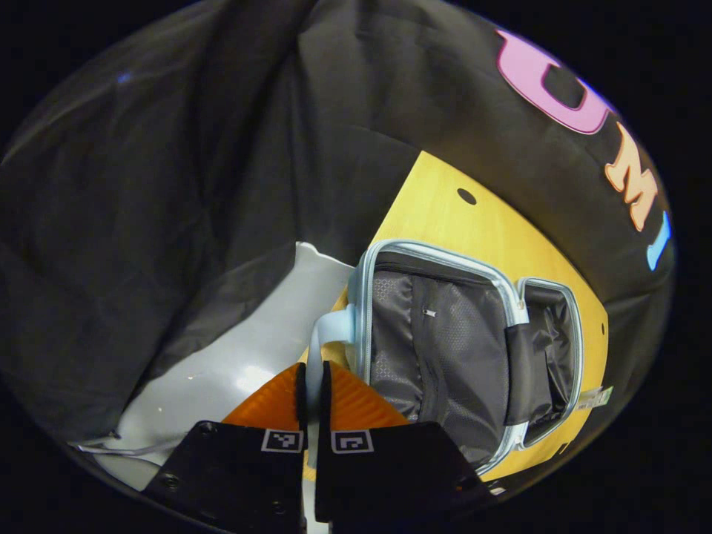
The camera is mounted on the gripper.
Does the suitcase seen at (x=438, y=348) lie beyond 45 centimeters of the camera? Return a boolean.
false
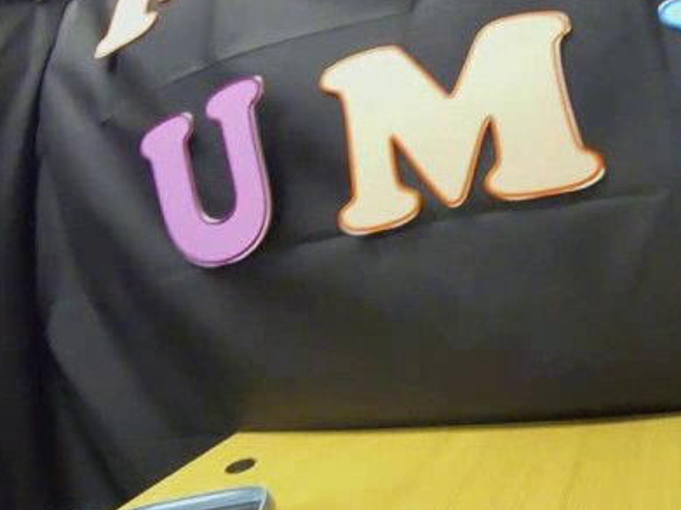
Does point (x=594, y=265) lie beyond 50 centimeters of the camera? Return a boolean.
true
